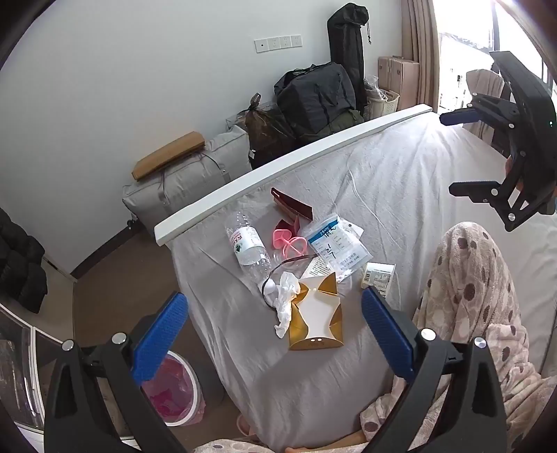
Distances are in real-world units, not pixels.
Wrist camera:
measured distance point 224,403 to point 293,368	22.6 in
depth at point 293,368	12.9 in
point 224,403 observed depth	24.8 in
point 203,68 distance from viewpoint	33.5 in
camera distance point 237,197 minus point 296,265	5.5 in
depth at point 444,191	19.8 in
point 224,77 depth from viewpoint	37.3 in
